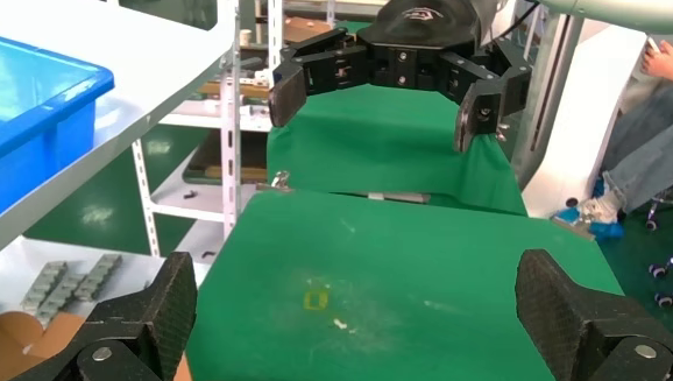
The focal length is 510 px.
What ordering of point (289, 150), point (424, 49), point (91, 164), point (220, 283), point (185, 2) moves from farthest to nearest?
point (185, 2) → point (289, 150) → point (220, 283) → point (91, 164) → point (424, 49)

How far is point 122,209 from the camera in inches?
87.14

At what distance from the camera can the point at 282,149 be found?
1383 mm

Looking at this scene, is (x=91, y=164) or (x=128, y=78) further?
(x=128, y=78)

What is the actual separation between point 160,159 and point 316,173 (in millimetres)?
1505

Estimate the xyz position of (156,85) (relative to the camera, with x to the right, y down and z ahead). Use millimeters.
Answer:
(-198, -114, 561)

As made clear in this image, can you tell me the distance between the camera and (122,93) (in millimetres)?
534

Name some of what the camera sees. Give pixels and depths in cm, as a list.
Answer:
- table (454,284): 71.4 cm

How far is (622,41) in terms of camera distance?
1652 mm

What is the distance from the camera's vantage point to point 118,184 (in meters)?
2.376

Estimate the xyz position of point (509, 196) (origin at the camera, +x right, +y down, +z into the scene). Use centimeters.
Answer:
(43.8, 1.7, 130.4)

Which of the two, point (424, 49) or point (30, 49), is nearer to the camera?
point (424, 49)

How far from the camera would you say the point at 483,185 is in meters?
1.332

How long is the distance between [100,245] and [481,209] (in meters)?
1.479

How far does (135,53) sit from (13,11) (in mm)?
163

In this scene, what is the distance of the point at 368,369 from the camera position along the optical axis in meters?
0.567

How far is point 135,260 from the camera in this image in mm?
906

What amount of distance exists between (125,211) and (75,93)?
1.980 metres
